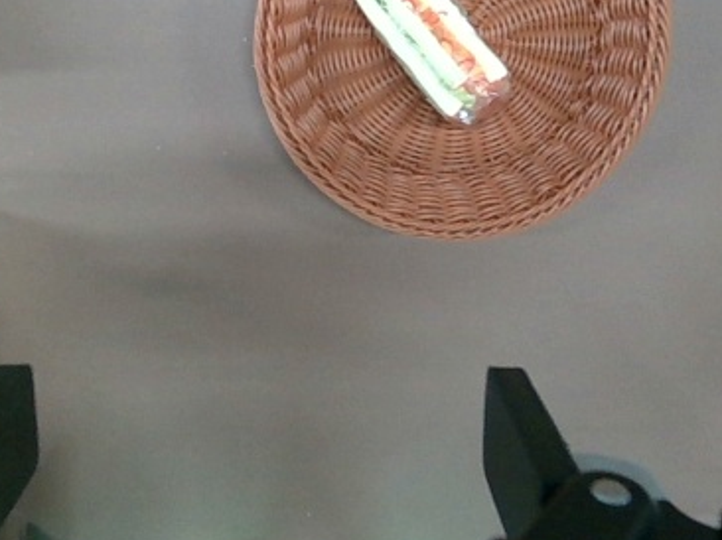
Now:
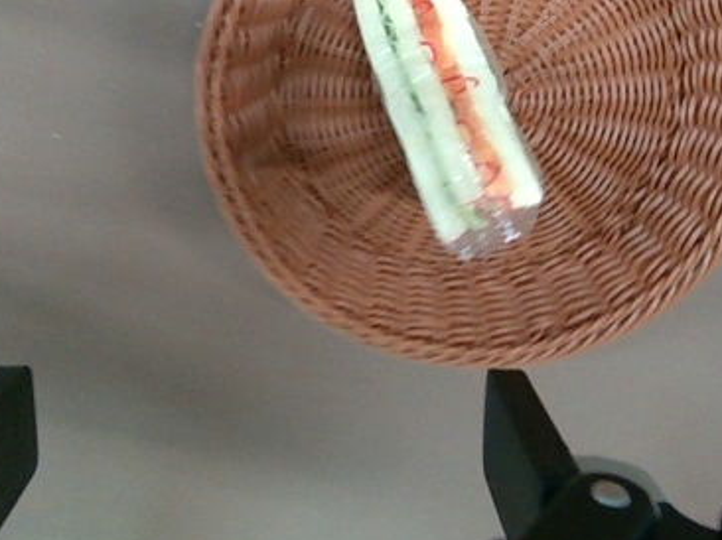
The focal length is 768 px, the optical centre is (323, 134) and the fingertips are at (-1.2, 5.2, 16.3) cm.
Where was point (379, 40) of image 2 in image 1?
[374, 8]
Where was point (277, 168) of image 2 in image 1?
[324, 125]
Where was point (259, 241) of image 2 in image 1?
[325, 176]
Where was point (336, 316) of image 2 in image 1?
[394, 218]
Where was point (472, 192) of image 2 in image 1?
[460, 79]
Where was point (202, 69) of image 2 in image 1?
[258, 60]
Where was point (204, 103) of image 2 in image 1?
[265, 83]
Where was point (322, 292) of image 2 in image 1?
[380, 204]
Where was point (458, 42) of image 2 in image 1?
out of view
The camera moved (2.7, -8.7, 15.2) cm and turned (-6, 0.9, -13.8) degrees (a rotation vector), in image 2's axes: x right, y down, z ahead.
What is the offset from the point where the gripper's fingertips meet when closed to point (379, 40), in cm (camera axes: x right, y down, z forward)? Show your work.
In image 1: (374, 8)
Lens distortion: small
Without the rotation = (374, 8) rotated by (6, -0.9, 13.8) degrees = (402, -60)
Shift in y = -60 - 40 = -100 px
Pixels from centre = -60 - 134 = -194 px
Depth = (focal length * move down - pixels from centre * move ahead) / shift = (768 * (-8.7) - (-194) * 15.2) / (-100) = (-6681.6 - (-2948.8)) / (-100) = -3732.8 / (-100) = 37.3 cm
Right of the camera = (x - centre x) * depth / focal length = (379 - 323) * 37.3 / 768 = 2.7 cm
Down from the camera = (y - centre y) * depth / focal length = (40 - 134) * 37.3 / 768 = -4.6 cm
From the fingertips = (right, down, depth) - fingertips = (2.7, -4.6, 37.3) - (-1.2, 5.2, 16.3) = (3.9, -9.8, 21.0) cm
If I closed now, would that point be between the fingertips? no
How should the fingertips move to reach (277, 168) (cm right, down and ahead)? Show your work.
In image 1: (324, 125)
Lens distortion: small
Without the rotation = (324, 125) rotated by (6, -0.9, 13.8) degrees = (324, 44)
Shift in y = 44 - 168 = -124 px
Pixels from centre = 44 - 134 = -90 px
Depth = (focal length * move down - pixels from centre * move ahead) / shift = (768 * (-8.7) - (-90) * 15.2) / (-124) = (-6681.6 - (-1368)) / (-124) = -5313.6 / (-124) = 42.9 cm
Right of the camera = (x - centre x) * depth / focal length = (277 - 323) * 42.9 / 768 = -2.6 cm
Down from the camera = (y - centre y) * depth / focal length = (168 - 134) * 42.9 / 768 = 1.9 cm
From the fingertips = (right, down, depth) - fingertips = (-2.6, 1.9, 42.9) - (-1.2, 5.2, 16.3) = (-1.4, -3.3, 26.6) cm
If I closed now, would that point be between the fingertips? no
